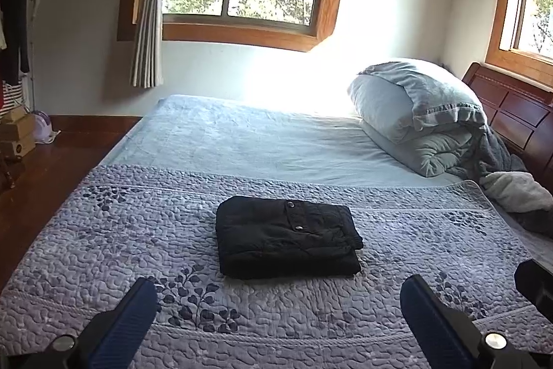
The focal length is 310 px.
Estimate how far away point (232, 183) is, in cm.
100.5
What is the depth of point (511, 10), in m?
1.350
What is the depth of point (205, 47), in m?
2.084
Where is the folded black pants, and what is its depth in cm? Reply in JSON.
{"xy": [286, 245], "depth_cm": 64.7}
